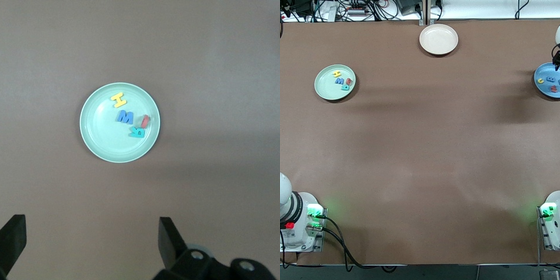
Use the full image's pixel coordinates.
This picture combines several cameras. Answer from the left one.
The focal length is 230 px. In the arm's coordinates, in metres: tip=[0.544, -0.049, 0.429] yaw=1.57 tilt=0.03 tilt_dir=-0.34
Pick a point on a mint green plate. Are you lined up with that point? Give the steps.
Mint green plate: pixel (99, 134)
Going straight down, the gripper lands at: (104, 148)
Error right in the picture ≈ -0.012 m
Error up in the picture ≈ 0.036 m
Picture right, in the arm's axes = (cos(yaw), sin(yaw)) = (cos(1.57), sin(1.57)) = (0.001, 1.000)
Picture up, in the arm's axes = (-sin(yaw), cos(yaw)) = (-1.000, 0.001)
Move = error right × picture right + error up × picture up = -0.012 × (0.001, 1.000) + 0.036 × (-1.000, 0.001) = (-0.036, -0.012) m
New position = tip + move = (0.544, -0.049) + (-0.036, -0.012) = (0.508, -0.061) m
Length of the move = √((-0.036)² + (-0.012)²) = 0.038 m
Lined up (within 0.02 m)? 0.038 ≥ 0.02, so no
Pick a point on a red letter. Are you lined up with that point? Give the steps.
Red letter: pixel (145, 121)
Going straight down, the gripper lands at: (104, 148)
Error right in the picture ≈ 0.106 m
Error up in the picture ≈ 0.069 m
Picture right, in the arm's axes = (cos(yaw), sin(yaw)) = (cos(1.57), sin(1.57)) = (0.001, 1.000)
Picture up, in the arm's axes = (-sin(yaw), cos(yaw)) = (-1.000, 0.001)
Move = error right × picture right + error up × picture up = 0.106 × (0.001, 1.000) + 0.069 × (-1.000, 0.001) = (-0.069, 0.106) m
New position = tip + move = (0.544, -0.049) + (-0.069, 0.106) = (0.475, 0.057) m
Length of the move = √((-0.069)² + 0.106²) = 0.126 m
Lined up (within 0.02 m)? 0.126 ≥ 0.02, so no
